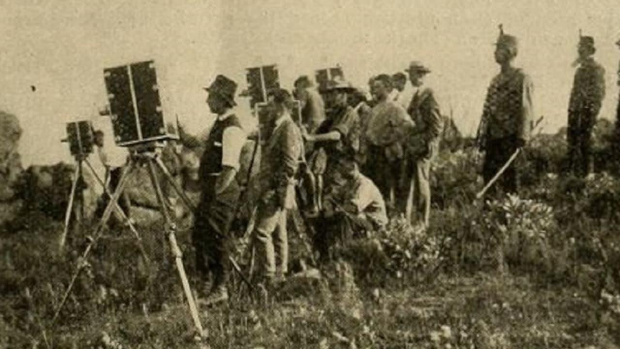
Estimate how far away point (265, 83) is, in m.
8.461
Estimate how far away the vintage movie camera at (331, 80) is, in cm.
939.1
